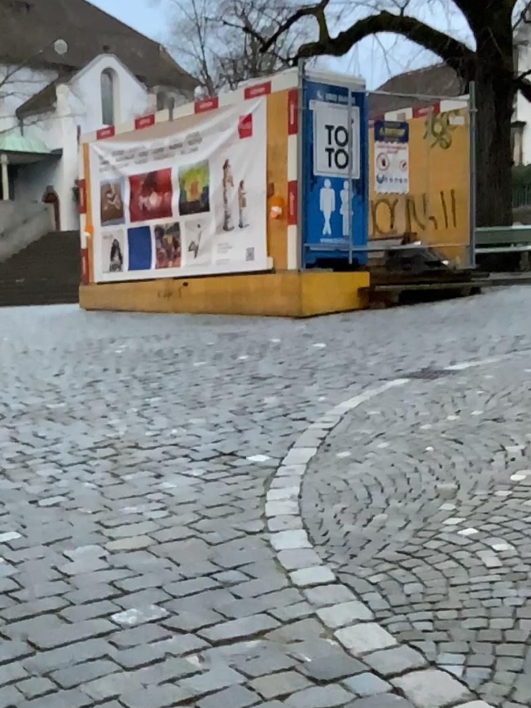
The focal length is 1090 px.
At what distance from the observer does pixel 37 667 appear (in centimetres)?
307

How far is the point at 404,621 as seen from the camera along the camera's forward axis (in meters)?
3.40

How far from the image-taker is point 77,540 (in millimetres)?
4275

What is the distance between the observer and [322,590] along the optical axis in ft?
12.2
